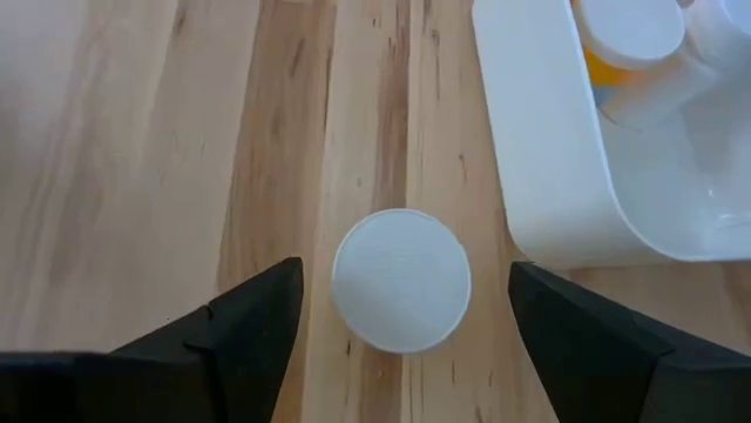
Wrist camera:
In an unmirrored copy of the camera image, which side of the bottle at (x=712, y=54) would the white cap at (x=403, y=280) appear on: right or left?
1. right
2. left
2
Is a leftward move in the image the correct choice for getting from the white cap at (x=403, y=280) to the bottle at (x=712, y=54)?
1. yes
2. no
2
